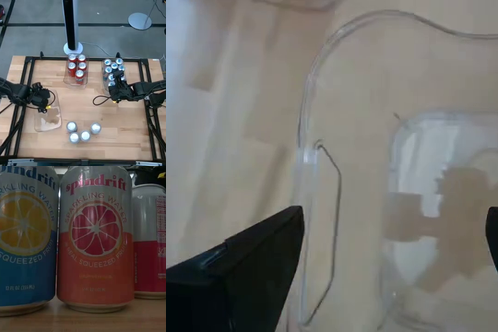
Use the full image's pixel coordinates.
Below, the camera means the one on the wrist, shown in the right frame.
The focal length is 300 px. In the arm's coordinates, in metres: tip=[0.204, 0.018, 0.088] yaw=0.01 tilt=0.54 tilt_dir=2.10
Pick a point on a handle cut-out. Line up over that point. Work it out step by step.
Handle cut-out: at (324, 217)
Spot straight below the gripper: (415, 213)
Gap right in the picture: about -0.067 m
Gap up in the picture: about -0.002 m
Picture right, in the arm's axes = (cos(yaw), sin(yaw)) = (cos(0.01), sin(0.01)) = (1.000, 0.010)
Picture up, in the arm's axes = (-sin(yaw), cos(yaw)) = (-0.010, 1.000)
Move = gap right * picture right + gap up * picture up = -0.067 * (1.000, 0.010) + (-0.002) * (-0.010, 1.000) = (-0.067, -0.003) m
New position = tip + move = (0.204, 0.018) + (-0.067, -0.003) = (0.137, 0.015) m
Distance to move = sqrt((-0.067)^2 + (-0.003)^2) = 0.067 m
Lined up to begin with (within 0.02 m)? 0.067 >= 0.02, so no
